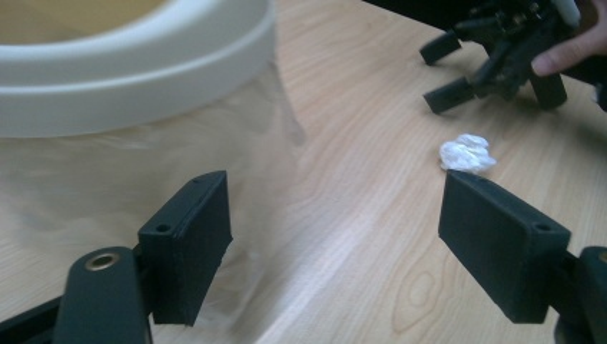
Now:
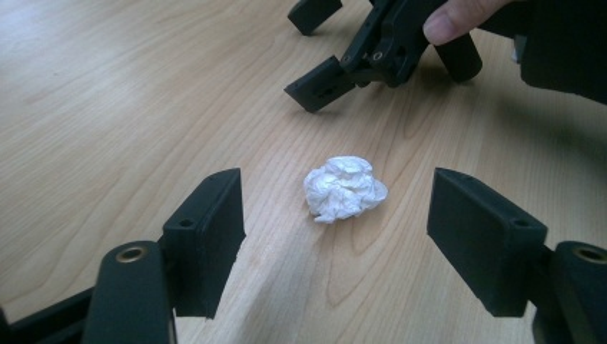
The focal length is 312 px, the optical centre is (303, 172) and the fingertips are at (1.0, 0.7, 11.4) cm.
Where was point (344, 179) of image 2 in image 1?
[470, 147]
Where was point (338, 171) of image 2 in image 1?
[468, 141]
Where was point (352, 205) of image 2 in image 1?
[475, 162]
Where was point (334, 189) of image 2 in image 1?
[463, 152]
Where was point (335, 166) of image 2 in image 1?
[466, 138]
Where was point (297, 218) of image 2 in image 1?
[432, 170]
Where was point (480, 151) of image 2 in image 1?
[559, 158]
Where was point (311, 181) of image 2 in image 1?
[447, 146]
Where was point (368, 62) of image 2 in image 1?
[491, 81]
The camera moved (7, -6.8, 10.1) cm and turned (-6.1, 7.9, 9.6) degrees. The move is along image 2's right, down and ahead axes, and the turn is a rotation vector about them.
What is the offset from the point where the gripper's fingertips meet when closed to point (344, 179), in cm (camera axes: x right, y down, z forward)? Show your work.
In image 1: (470, 147)
Lens distortion: small
Corrected for the turn = (470, 147) rotated by (6.1, -7.9, -9.6) degrees = (412, 93)
Parallax in y = 93 - 179 = -86 px
Pixels from centre = 93 - 172 = -79 px
Depth = (focal length * move down - pixels from centre * move ahead) / parallax = (312 * (-6.8) - (-79) * 10.1) / (-86) = (-2121.6 - (-797.9)) / (-86) = -1323.7 / (-86) = 15.4 cm
Right of the camera = (x - centre x) * depth / focal length = (344 - 303) * 15.4 / 312 = 2.0 cm
Down from the camera = (y - centre y) * depth / focal length = (179 - 172) * 15.4 / 312 = 0.3 cm
Offset = (right, down, depth) - fingertips = (2.0, 0.3, 15.4) - (1.0, 0.7, 11.4) = (1.0, -0.4, 4.0) cm
Is that point where the fingertips would close? no
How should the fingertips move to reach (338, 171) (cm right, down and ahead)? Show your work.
In image 1: (468, 141)
Lens distortion: small
Corrected for the turn = (468, 141) rotated by (6.1, -7.9, -9.6) degrees = (410, 87)
Parallax in y = 87 - 171 = -84 px
Pixels from centre = 87 - 172 = -85 px
Depth = (focal length * move down - pixels from centre * move ahead) / parallax = (312 * (-6.8) - (-85) * 10.1) / (-84) = (-2121.6 - (-858.5)) / (-84) = -1263.1 / (-84) = 15.0 cm
Right of the camera = (x - centre x) * depth / focal length = (338 - 303) * 15.0 / 312 = 1.7 cm
Down from the camera = (y - centre y) * depth / focal length = (171 - 172) * 15.0 / 312 = 0.0 cm
Offset = (right, down, depth) - fingertips = (1.7, 0.0, 15.0) - (1.0, 0.7, 11.4) = (0.7, -0.7, 3.6) cm
Is that point where the fingertips would close? no
